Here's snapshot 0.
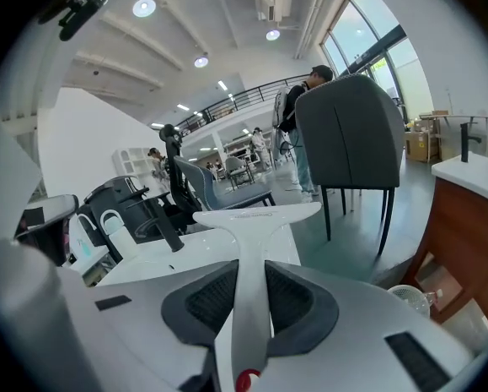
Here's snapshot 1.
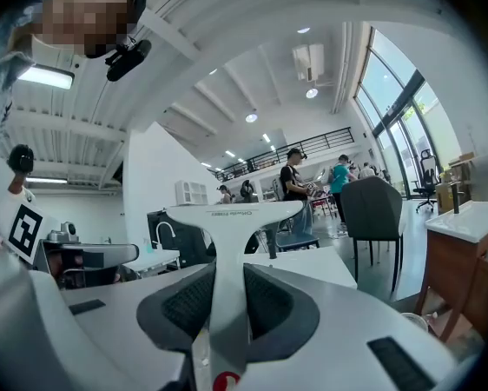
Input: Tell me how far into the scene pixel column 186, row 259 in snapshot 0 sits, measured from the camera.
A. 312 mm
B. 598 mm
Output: A
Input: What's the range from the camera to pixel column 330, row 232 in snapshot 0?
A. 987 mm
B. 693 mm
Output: B
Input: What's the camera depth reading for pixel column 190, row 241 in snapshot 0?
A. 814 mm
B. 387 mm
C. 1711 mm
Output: B
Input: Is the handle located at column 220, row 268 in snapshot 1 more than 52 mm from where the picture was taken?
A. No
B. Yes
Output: B
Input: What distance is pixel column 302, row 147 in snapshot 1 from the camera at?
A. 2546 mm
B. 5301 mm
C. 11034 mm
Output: B
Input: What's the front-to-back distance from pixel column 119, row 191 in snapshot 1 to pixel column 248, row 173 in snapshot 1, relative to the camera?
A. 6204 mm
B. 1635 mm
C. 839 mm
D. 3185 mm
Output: D
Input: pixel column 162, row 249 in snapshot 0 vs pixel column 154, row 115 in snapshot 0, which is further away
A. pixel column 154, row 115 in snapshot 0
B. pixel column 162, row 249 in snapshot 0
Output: A
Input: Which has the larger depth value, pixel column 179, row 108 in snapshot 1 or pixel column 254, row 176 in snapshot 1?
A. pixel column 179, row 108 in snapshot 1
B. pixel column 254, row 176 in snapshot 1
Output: B
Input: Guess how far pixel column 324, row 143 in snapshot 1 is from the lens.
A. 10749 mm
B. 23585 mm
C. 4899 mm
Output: C
